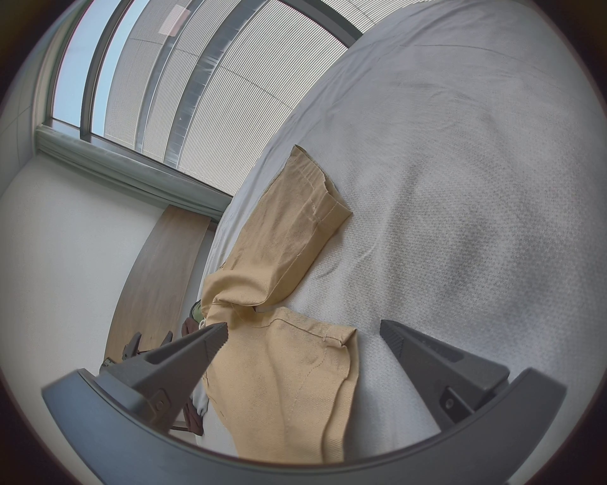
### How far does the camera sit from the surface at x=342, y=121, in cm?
Close to 20.3 centimeters.

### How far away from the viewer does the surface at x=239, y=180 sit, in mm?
It's 1178 millimeters away.

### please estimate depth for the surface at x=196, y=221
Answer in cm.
117.9 centimeters, roughly.

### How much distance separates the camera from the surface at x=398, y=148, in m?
Looks like 0.106 meters.

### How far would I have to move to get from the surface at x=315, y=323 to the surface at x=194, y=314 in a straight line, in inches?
20.4 inches or so.

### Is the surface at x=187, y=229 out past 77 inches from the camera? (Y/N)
N.

